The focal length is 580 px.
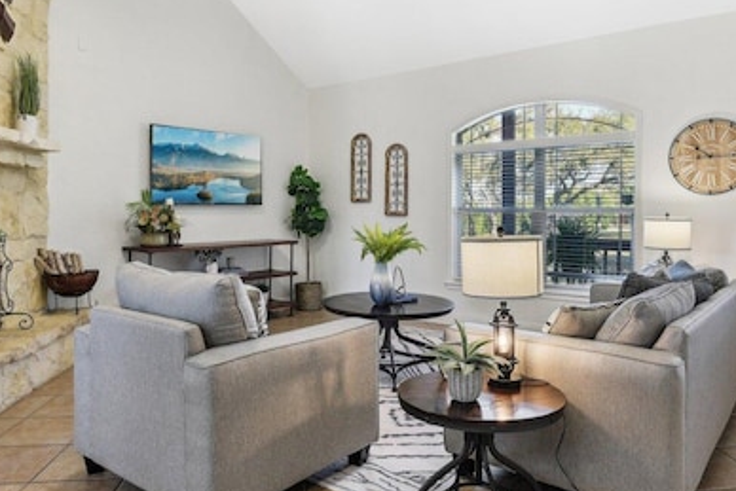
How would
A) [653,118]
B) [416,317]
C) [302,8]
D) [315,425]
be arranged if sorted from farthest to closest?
1. [302,8]
2. [653,118]
3. [416,317]
4. [315,425]

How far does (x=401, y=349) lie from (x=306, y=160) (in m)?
3.07

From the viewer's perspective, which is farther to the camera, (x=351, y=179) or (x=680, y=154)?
(x=351, y=179)

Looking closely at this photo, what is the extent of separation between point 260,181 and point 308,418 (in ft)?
14.3

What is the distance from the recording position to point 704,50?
4371 millimetres

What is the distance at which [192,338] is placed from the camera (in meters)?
2.12

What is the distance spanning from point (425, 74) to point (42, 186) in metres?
3.70

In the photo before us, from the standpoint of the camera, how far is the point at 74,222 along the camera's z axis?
16.0 feet

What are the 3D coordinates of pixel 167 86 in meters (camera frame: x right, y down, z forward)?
(-1.91, -1.53, 5.53)

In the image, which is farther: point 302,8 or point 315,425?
point 302,8

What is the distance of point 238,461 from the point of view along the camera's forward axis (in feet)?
6.94

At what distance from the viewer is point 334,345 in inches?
96.4

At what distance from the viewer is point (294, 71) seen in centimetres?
677

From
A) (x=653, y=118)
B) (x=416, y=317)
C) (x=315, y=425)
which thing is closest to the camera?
(x=315, y=425)

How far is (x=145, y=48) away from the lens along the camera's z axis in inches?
209

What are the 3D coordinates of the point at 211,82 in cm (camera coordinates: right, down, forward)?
(-160, -168, 591)

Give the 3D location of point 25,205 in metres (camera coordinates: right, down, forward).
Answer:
(-2.55, -0.31, 4.39)

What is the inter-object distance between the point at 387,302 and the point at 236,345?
2031mm

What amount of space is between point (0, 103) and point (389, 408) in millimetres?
3377

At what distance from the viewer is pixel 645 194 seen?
4.72 meters

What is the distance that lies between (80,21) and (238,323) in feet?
12.7

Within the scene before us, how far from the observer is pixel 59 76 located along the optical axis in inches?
185

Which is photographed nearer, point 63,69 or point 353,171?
point 63,69
